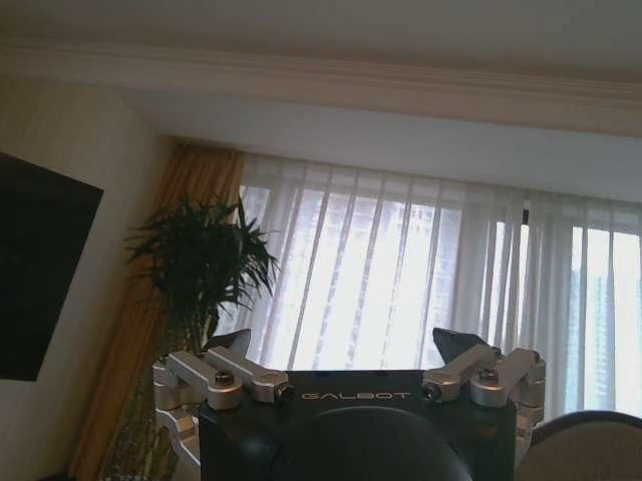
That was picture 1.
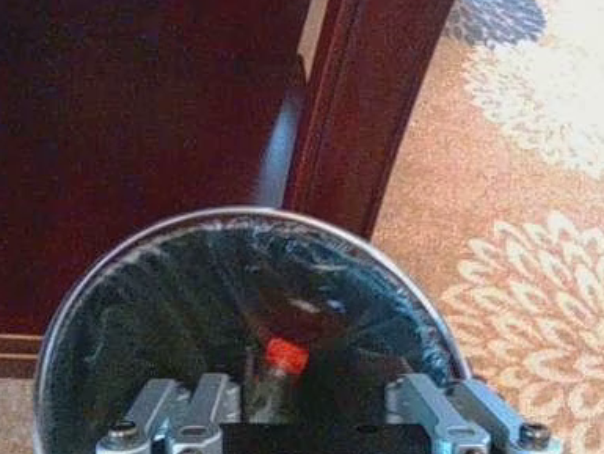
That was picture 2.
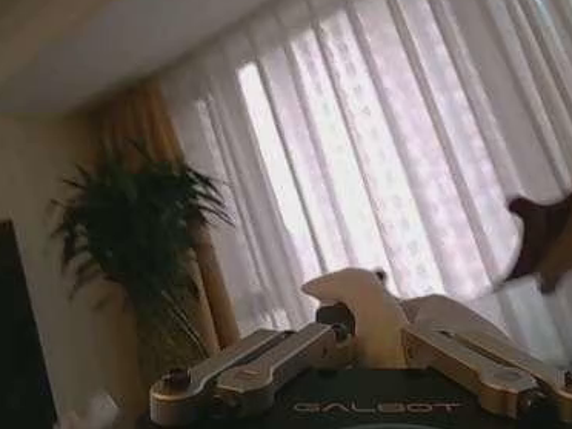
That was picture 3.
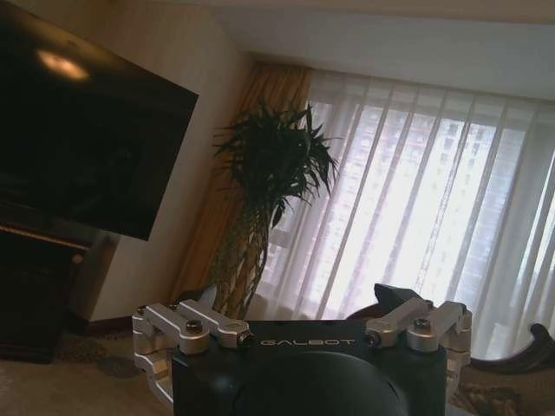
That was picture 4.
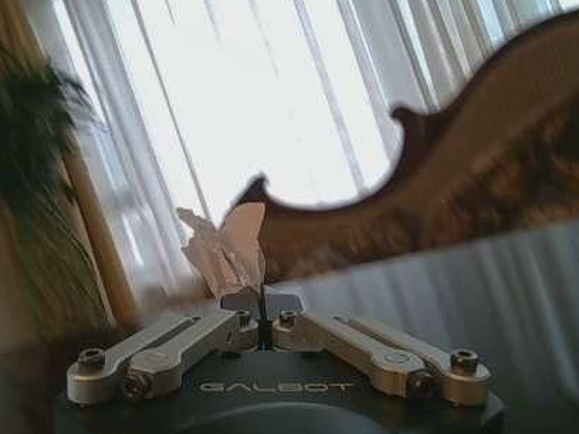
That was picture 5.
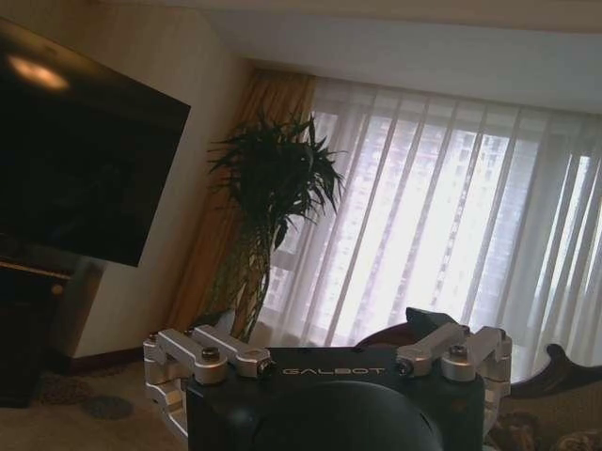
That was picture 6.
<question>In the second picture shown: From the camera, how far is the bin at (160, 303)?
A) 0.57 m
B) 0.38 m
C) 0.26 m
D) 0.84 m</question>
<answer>B)</answer>
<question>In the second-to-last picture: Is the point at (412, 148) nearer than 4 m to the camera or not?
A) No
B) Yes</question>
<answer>B)</answer>
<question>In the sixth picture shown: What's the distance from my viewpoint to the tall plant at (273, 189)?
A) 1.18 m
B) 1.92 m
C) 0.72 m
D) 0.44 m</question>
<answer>B)</answer>
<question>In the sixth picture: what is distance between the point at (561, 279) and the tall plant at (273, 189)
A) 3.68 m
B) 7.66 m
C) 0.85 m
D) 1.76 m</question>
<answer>D)</answer>
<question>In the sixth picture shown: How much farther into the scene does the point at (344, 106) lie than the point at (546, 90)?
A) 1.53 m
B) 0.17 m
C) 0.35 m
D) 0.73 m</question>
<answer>D)</answer>
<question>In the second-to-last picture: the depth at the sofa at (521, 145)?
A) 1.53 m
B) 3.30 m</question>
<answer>A)</answer>
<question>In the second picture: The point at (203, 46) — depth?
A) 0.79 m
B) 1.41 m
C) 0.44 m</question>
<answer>A)</answer>
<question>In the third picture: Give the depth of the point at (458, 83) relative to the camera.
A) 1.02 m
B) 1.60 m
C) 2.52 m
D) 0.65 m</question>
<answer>C)</answer>
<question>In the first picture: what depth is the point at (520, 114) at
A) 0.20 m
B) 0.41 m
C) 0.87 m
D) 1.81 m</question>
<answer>D)</answer>
